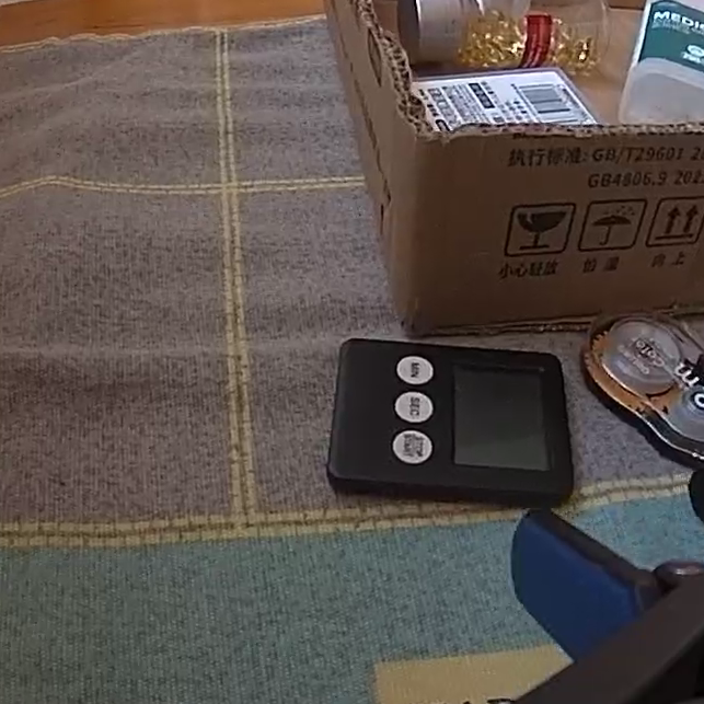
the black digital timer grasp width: 7 cm.
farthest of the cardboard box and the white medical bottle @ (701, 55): The white medical bottle.
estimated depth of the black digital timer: 23 cm.
